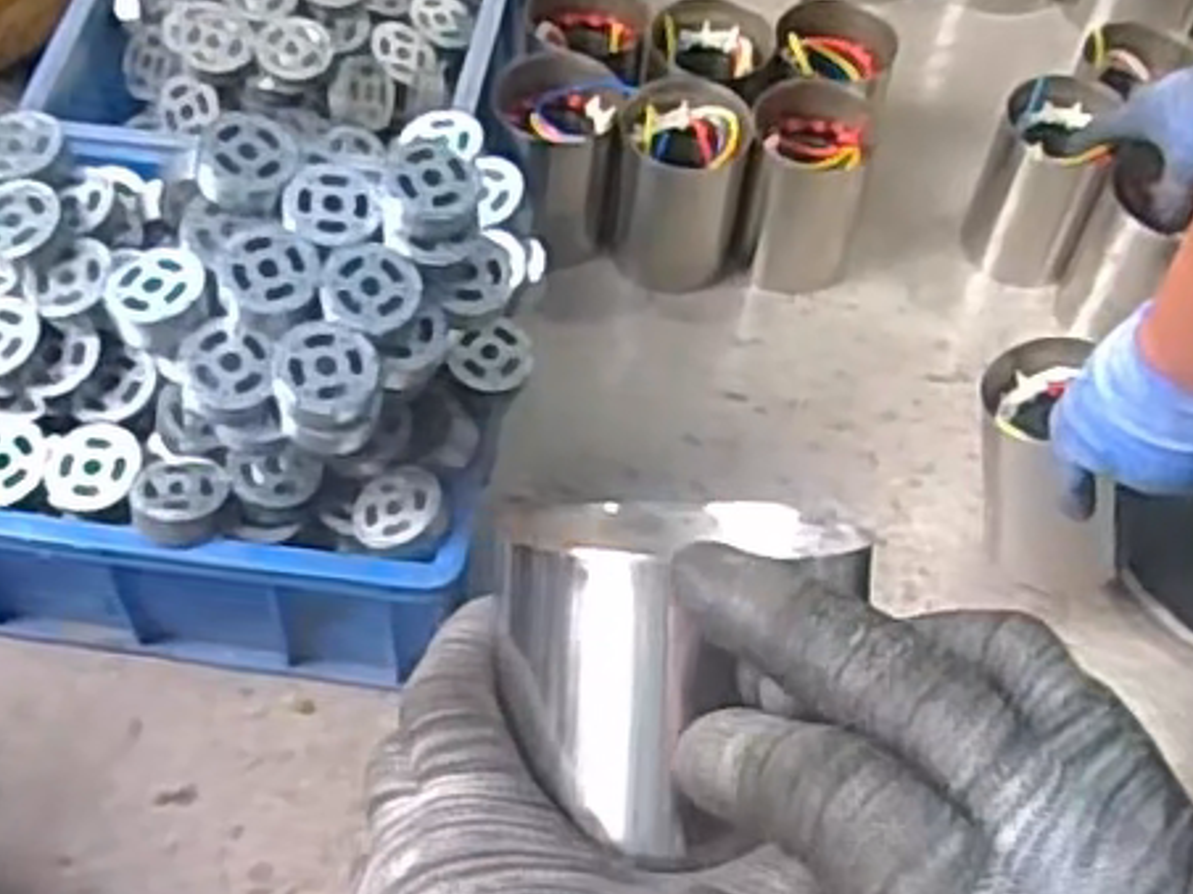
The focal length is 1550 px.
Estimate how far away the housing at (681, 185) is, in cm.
113.6
